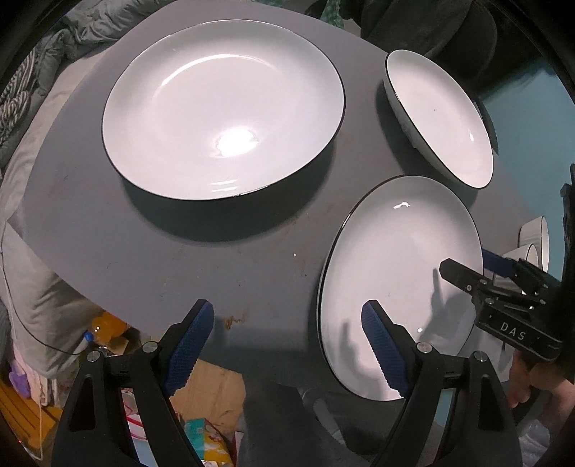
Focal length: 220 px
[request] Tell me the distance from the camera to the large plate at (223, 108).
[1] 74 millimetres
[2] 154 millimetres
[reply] 2
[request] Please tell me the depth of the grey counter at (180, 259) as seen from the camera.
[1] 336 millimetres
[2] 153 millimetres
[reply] 2
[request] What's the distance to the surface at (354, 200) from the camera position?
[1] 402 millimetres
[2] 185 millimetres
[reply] 2
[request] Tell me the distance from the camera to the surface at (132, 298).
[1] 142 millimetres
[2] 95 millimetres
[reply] 1
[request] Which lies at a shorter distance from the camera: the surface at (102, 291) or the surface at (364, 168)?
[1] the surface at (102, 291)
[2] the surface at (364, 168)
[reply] 1
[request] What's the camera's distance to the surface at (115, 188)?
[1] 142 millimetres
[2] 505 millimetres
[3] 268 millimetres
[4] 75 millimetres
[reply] 1
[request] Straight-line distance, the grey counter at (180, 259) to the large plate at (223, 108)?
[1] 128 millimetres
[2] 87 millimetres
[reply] 1
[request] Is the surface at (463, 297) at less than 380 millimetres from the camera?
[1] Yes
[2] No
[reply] 1
